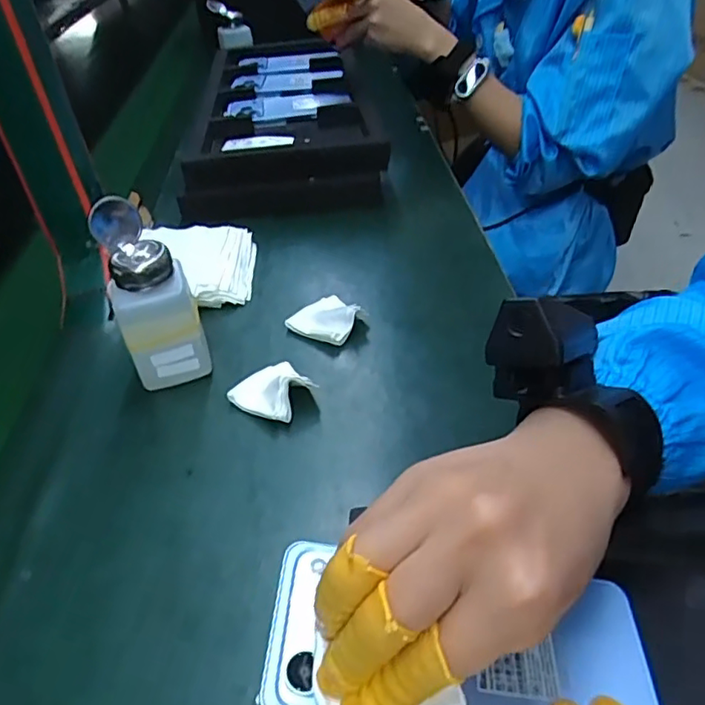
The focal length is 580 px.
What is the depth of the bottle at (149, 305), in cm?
41.1
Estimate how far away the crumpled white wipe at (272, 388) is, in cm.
41.5
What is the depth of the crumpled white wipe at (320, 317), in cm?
47.8
